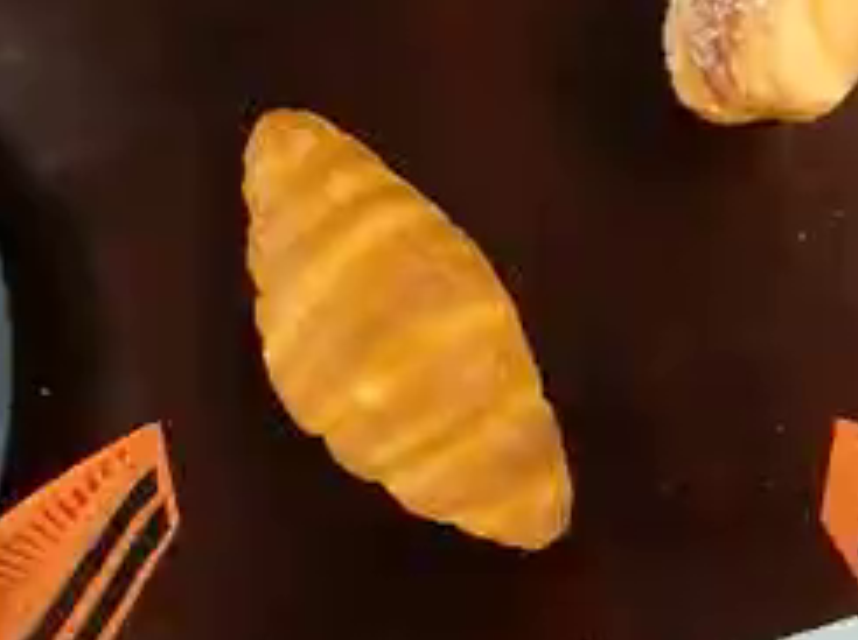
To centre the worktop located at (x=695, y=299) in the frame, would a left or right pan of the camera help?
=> right
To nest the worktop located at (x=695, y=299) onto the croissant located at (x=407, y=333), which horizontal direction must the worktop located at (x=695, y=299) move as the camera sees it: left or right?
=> left
